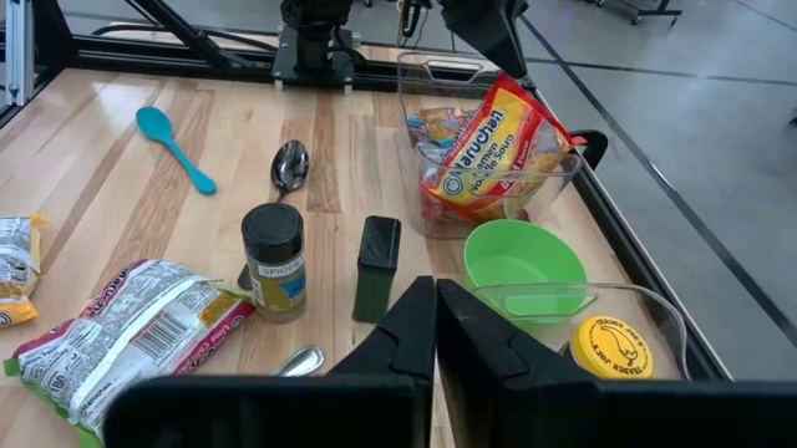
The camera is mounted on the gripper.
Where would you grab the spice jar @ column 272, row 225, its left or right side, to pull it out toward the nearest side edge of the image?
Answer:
Left
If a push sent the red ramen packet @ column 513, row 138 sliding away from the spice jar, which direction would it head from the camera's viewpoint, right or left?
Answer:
Right
